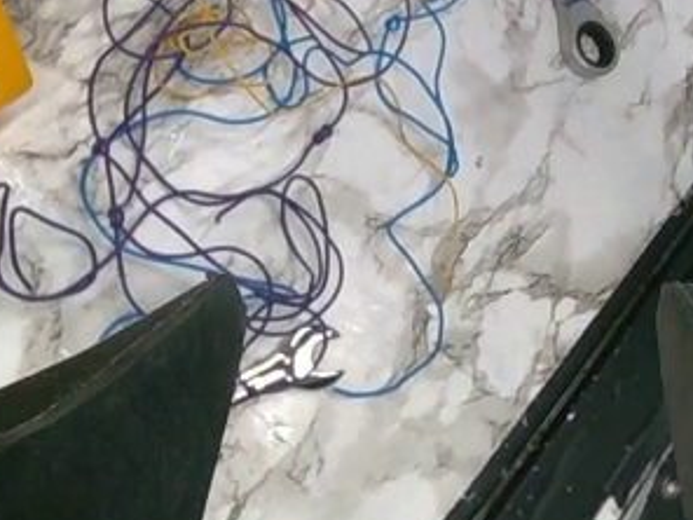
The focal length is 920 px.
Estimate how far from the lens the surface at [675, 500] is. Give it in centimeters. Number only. 49.2
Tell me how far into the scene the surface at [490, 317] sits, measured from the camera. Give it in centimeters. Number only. 46.6
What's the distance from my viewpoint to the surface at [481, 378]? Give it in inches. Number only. 18.0
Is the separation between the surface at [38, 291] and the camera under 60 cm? yes
